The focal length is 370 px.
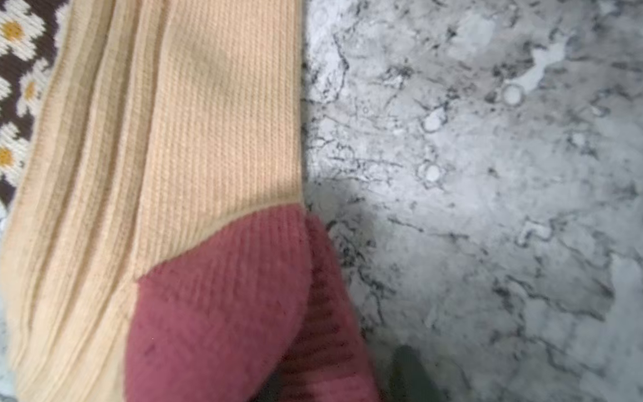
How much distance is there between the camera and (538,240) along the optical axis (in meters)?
0.092

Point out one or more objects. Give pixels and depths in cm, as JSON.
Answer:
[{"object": "peach sock", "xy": [192, 69], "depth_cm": 9.9}]

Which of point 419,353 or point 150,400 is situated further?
point 419,353

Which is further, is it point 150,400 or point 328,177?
point 328,177

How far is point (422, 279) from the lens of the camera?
0.100 meters

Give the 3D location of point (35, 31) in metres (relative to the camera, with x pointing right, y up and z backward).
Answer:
(-0.101, 0.057, -0.132)

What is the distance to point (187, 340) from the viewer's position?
0.261 feet

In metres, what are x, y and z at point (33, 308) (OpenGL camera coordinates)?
(-0.084, -0.029, -0.116)

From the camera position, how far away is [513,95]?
9.1cm

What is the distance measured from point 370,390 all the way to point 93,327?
0.076 meters

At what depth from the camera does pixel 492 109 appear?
0.305ft

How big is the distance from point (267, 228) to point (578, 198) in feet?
0.250

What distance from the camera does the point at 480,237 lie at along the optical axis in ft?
0.314

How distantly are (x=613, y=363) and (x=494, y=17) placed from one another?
0.083 meters

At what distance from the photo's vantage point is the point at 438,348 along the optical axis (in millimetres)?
100

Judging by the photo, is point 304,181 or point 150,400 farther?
point 304,181

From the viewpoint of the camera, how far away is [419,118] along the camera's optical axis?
0.098 metres

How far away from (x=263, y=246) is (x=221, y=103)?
37 mm
